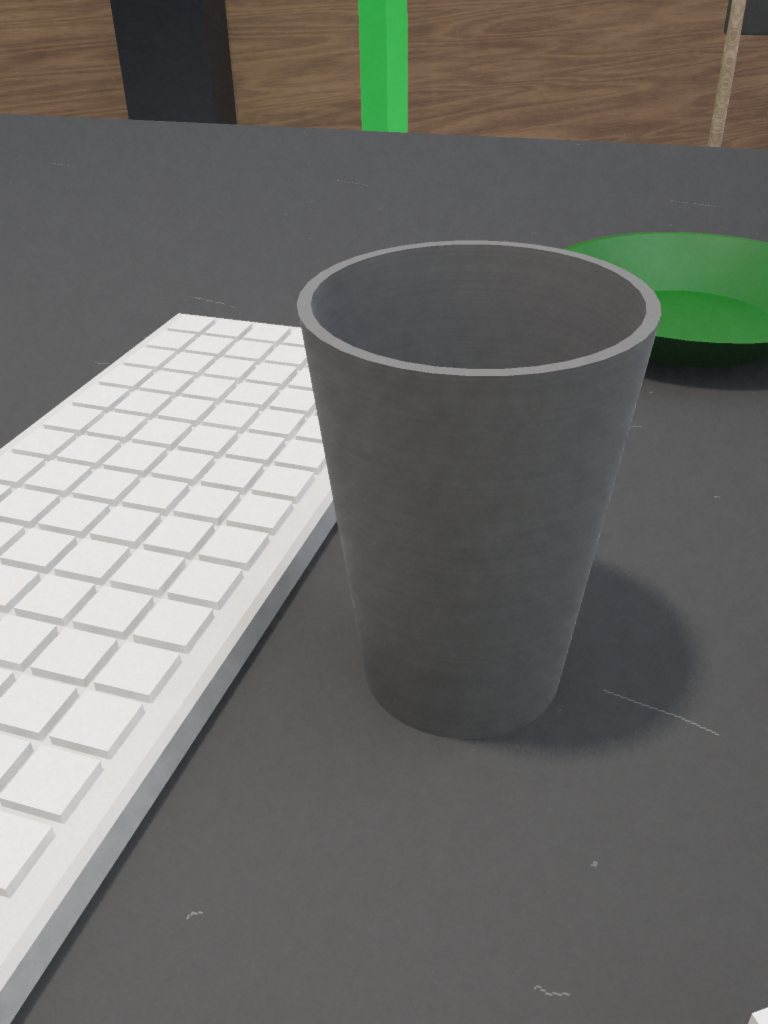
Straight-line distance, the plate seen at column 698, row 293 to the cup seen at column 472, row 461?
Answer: Approximately 35.1 cm
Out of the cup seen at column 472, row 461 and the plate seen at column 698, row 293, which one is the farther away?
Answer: The plate
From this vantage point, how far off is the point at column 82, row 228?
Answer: Approximately 61.1 cm
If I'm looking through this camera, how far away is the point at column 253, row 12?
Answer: Approximately 247.3 cm
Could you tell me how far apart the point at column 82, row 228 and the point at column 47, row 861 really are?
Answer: Approximately 50.3 cm
